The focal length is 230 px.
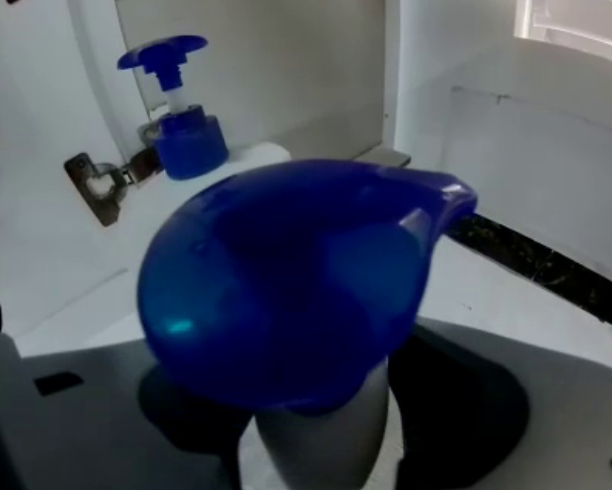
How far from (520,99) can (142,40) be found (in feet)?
1.567

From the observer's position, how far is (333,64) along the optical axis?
24.6cm

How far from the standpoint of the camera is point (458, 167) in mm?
379

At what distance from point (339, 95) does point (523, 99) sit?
0.292 metres

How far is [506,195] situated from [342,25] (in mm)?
401

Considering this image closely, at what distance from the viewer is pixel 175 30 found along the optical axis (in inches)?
5.21

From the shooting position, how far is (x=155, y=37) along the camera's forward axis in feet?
0.418

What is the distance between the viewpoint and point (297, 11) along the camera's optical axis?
17.8 cm

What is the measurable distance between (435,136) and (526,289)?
1.084ft

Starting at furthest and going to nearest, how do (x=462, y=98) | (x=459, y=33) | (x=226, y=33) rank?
(x=462, y=98), (x=459, y=33), (x=226, y=33)

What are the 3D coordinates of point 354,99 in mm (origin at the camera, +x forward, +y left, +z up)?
(304, -72, 218)

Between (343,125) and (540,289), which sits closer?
(540,289)

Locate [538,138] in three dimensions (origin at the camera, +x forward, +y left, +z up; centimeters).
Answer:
(23.7, -36.3, 14.9)

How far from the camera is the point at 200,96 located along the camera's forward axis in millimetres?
181

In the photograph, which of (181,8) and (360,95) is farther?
(360,95)

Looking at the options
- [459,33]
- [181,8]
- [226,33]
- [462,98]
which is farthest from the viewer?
[462,98]

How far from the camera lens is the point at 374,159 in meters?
0.363

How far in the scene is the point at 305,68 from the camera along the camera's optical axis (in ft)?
0.749

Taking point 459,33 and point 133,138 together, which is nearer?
point 133,138

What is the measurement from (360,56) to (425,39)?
0.139 m

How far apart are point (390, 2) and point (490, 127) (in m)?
0.272

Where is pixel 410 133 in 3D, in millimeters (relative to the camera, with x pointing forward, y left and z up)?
(412, -214, 223)

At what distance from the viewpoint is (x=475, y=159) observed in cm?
34.4
